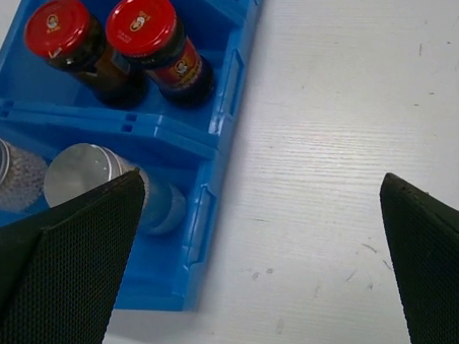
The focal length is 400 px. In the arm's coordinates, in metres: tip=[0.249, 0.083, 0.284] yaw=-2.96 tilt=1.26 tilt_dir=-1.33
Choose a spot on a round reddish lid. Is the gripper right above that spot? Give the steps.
Round reddish lid: at (57, 27)
Going straight down, the gripper lands at: (318, 248)
Offset right in the picture ≈ -0.229 m
Offset up in the picture ≈ 0.189 m
Picture right, in the arm's axes = (cos(yaw), sin(yaw)) = (cos(-2.96), sin(-2.96)) = (-0.984, -0.181)
Picture up, in the arm's axes = (-sin(yaw), cos(yaw)) = (0.181, -0.984)
Move = offset right × picture right + offset up × picture up = -0.229 × (-0.984, -0.181) + 0.189 × (0.181, -0.984) = (0.260, -0.145) m
New position = tip + move = (0.249, 0.083) + (0.260, -0.145) = (0.509, -0.062) m
Distance to move = √(0.260² + (-0.145)²) = 0.298 m
Lined up (within 0.02 m)? 0.298 ≥ 0.02, so no
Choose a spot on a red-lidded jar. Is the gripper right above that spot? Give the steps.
Red-lidded jar: at (145, 28)
Going straight down, the gripper lands at: (318, 248)
Offset right in the picture ≈ -0.138 m
Offset up in the picture ≈ 0.179 m
Picture right, in the arm's axes = (cos(yaw), sin(yaw)) = (cos(-2.96), sin(-2.96)) = (-0.984, -0.181)
Picture up, in the arm's axes = (-sin(yaw), cos(yaw)) = (0.181, -0.984)
Move = offset right × picture right + offset up × picture up = -0.138 × (-0.984, -0.181) + 0.179 × (0.181, -0.984) = (0.168, -0.151) m
New position = tip + move = (0.249, 0.083) + (0.168, -0.151) = (0.417, -0.068) m
Distance to move = √(0.168² + (-0.151)²) = 0.226 m
Lined up (within 0.02 m)? 0.226 ≥ 0.02, so no
